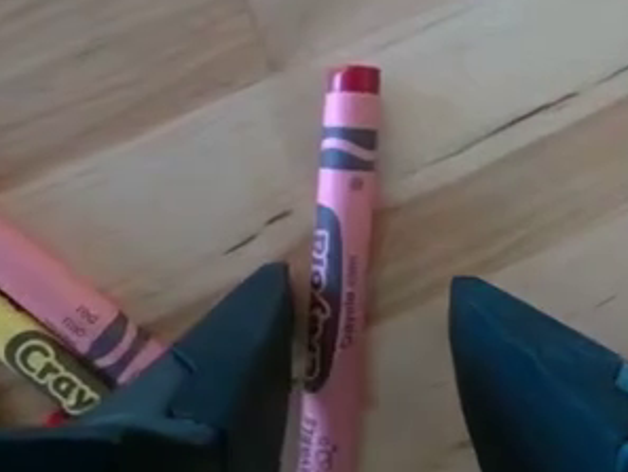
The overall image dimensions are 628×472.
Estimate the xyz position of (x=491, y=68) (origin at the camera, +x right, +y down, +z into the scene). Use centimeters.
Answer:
(2.8, -2.7, 10.7)

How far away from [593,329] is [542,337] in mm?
36

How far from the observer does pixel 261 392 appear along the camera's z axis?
0.248 ft

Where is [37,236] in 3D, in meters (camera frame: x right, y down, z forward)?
(-0.043, 0.000, 0.106)

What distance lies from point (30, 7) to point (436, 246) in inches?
2.88

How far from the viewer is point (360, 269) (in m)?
0.107

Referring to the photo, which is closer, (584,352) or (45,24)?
(584,352)

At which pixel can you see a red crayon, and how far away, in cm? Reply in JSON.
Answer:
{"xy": [330, 255], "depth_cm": 10.6}

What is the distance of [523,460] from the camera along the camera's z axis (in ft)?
0.264

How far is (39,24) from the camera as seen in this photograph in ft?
0.338

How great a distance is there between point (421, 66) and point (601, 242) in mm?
41

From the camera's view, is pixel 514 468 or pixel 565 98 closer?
pixel 514 468

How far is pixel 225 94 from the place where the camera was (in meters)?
0.106

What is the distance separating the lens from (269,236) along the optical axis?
10.8 centimetres

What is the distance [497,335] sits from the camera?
0.086 meters

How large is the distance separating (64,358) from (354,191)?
1.97 inches

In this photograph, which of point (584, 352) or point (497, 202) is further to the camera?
point (497, 202)

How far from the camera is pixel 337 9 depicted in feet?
0.344
